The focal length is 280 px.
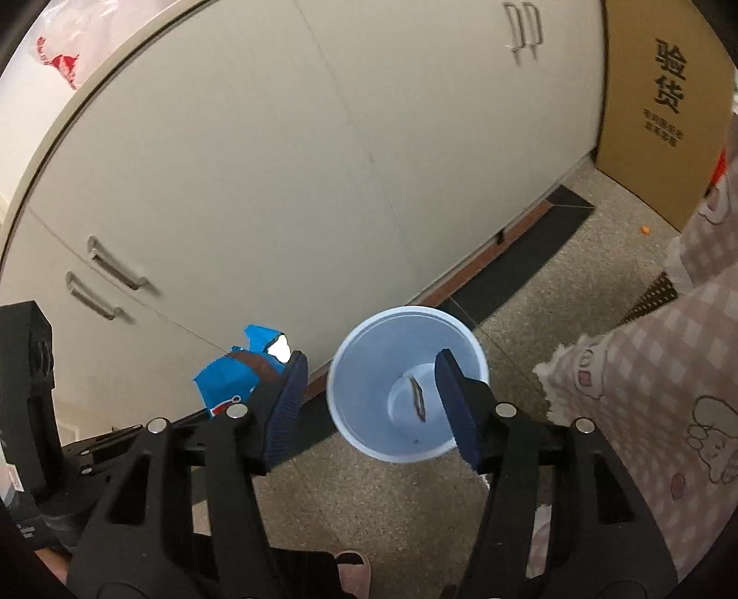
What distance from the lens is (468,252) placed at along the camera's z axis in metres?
0.68

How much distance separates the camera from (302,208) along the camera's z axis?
0.36m

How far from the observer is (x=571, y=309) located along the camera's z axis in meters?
0.59

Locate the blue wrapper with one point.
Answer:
(231, 378)

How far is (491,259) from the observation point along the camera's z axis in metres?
0.74

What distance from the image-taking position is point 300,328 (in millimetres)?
526

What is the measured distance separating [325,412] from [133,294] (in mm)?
540

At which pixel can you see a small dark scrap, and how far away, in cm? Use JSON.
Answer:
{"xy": [418, 396], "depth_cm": 58.5}

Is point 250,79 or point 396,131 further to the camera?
point 396,131

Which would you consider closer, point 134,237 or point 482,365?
point 134,237

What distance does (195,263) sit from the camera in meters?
0.32

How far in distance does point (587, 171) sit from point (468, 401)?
1125mm

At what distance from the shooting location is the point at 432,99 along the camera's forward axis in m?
0.34

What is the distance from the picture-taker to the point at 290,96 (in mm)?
254

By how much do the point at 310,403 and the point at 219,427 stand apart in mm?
702

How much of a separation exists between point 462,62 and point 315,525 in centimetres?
100.3

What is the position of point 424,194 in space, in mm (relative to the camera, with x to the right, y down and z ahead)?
(92, -155, 466)

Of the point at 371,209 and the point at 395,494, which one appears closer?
the point at 371,209

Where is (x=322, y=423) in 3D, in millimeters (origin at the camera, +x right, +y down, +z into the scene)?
(-122, 356, 660)
